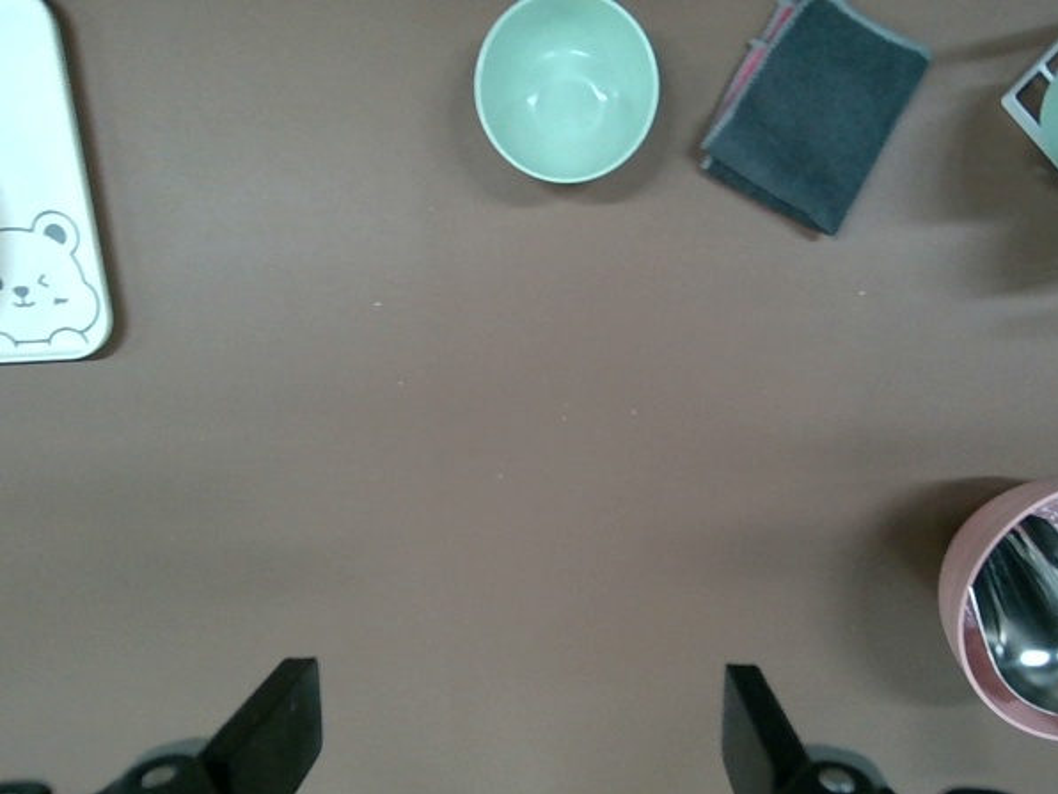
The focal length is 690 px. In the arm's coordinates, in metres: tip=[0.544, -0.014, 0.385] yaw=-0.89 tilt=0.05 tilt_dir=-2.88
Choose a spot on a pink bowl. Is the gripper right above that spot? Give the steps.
Pink bowl: pixel (961, 576)
Spot straight below the gripper: (564, 424)
Error right in the image ≈ 0.281 m
Error up in the image ≈ -0.099 m
Image right, in the arm's axes = (cos(yaw), sin(yaw)) = (cos(-0.89), sin(-0.89)) = (0.629, -0.777)
Image up, in the arm's axes = (-sin(yaw), cos(yaw)) = (0.777, 0.629)
Move = error right × image right + error up × image up = 0.281 × (0.629, -0.777) + (-0.099) × (0.777, 0.629) = (0.100, -0.281) m
New position = tip + move = (0.544, -0.014) + (0.100, -0.281) = (0.644, -0.295) m
Length of the move = √(0.100² + (-0.281)²) = 0.298 m
Lined up (within 0.02 m)? 0.298 ≥ 0.02, so no
